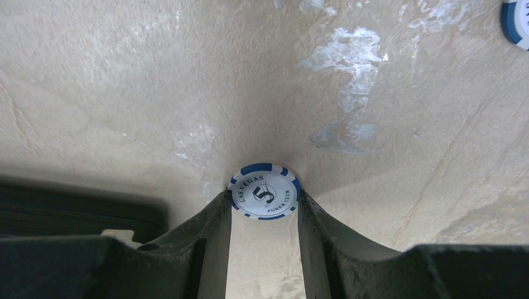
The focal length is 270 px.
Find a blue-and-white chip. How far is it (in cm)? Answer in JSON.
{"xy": [263, 187], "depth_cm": 14.3}
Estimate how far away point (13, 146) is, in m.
0.134
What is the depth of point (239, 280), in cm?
20.3
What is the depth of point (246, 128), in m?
0.126
